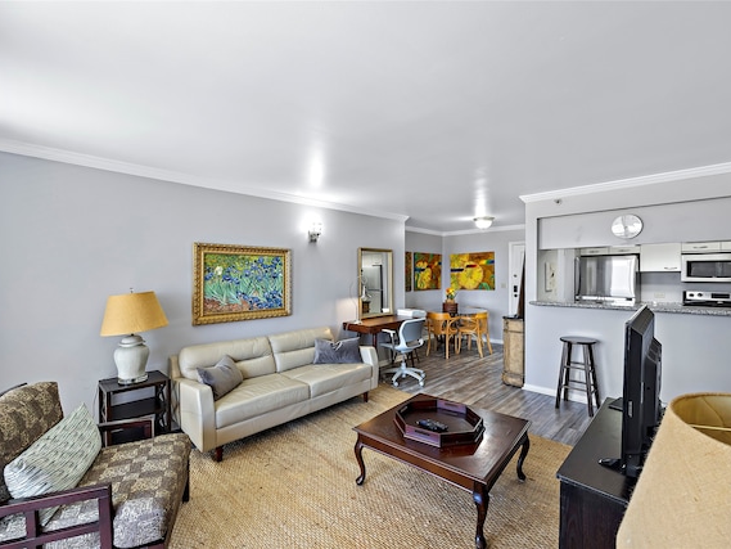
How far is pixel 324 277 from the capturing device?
4.74 metres

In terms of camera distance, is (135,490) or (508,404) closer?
(135,490)

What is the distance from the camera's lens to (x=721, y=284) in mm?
4435

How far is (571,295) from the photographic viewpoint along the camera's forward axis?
15.9 ft

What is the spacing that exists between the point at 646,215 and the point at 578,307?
1.10 m

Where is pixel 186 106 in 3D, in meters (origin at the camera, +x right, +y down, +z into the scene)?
(-1.03, -0.97, 2.09)

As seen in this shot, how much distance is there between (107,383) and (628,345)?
3.39m

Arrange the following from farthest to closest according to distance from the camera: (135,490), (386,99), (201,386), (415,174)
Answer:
(415,174), (201,386), (386,99), (135,490)

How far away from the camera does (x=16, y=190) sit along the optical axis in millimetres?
2632

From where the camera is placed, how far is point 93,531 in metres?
1.52

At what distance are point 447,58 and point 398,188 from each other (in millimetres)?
2386

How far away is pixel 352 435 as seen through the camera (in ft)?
10.6

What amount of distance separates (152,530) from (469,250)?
22.9ft

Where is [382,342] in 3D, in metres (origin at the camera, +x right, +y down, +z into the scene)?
(0.24, 0.99, 5.38)

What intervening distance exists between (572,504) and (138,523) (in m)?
1.71

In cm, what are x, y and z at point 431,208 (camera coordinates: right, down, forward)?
(93, -94, 530)

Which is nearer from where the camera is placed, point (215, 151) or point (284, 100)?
point (284, 100)

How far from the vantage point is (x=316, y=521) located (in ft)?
7.02

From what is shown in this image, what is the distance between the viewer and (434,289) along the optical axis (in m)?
7.71

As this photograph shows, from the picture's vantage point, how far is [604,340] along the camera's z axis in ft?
12.9

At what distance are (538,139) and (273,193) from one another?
8.87 ft

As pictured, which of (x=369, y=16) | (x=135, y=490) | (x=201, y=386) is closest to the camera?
(x=369, y=16)

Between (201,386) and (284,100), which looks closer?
(284,100)
